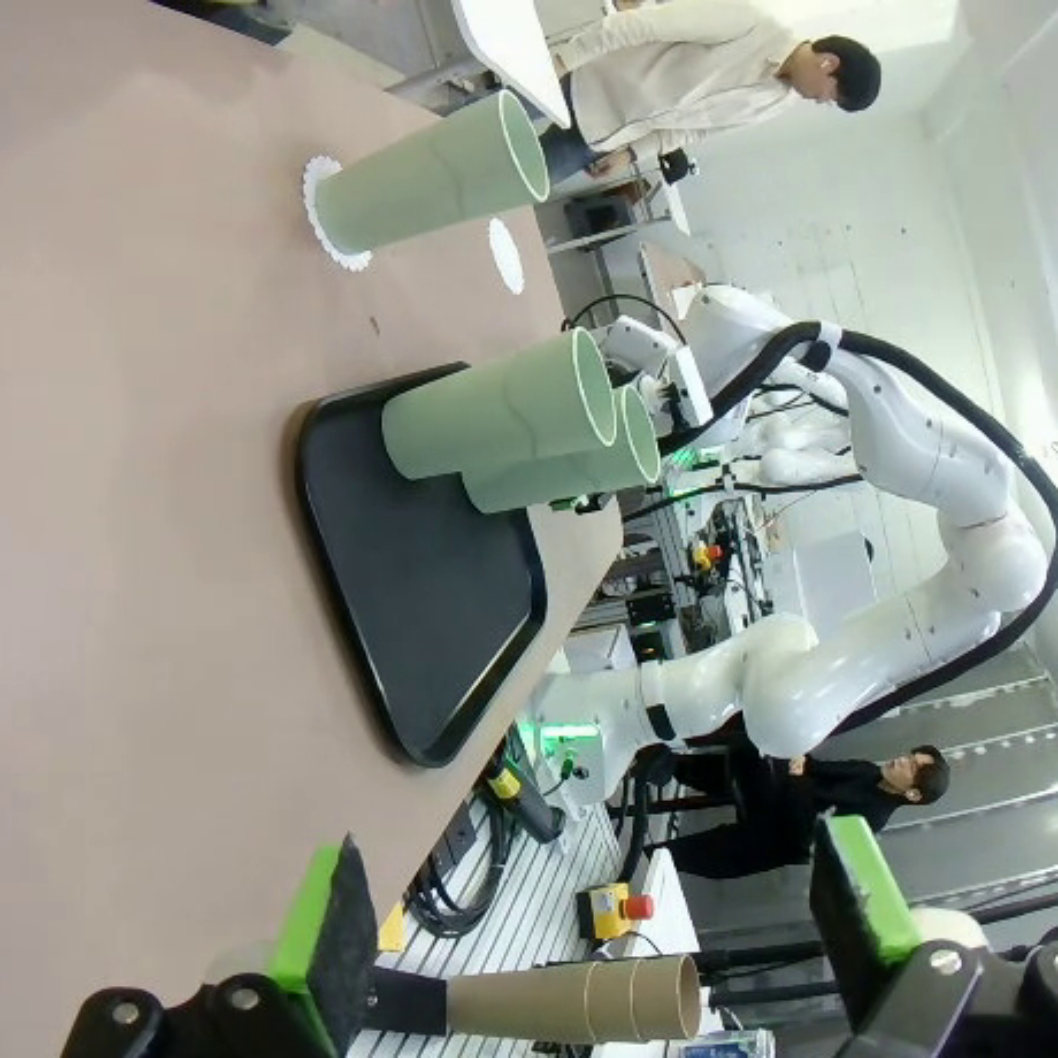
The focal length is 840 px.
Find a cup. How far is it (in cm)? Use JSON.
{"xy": [537, 403], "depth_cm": 55.0}
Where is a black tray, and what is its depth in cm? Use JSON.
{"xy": [433, 580], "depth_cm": 63.0}
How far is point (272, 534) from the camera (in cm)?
45.8
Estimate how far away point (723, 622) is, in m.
2.615
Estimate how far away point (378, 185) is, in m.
0.538
